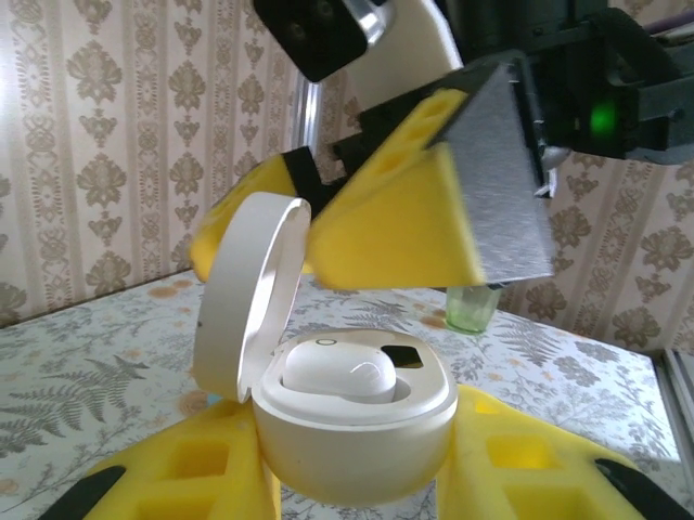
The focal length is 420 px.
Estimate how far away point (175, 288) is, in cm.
64.5
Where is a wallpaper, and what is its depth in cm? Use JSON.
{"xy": [141, 105], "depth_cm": 58.6}
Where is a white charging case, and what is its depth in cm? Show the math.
Pixel: (345, 452)
Edges: (217, 253), (419, 488)
Size in the image = sqrt((419 - 217)^2 + (488 - 253)^2) = 310 px
Real size: about 5.1 cm
Distance = focal length * real size / size in the image = 420 * 5.1 / 310 = 6.9 cm
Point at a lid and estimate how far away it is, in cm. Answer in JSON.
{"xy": [252, 284], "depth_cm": 6.4}
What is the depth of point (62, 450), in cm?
34.1
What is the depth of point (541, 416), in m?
0.468
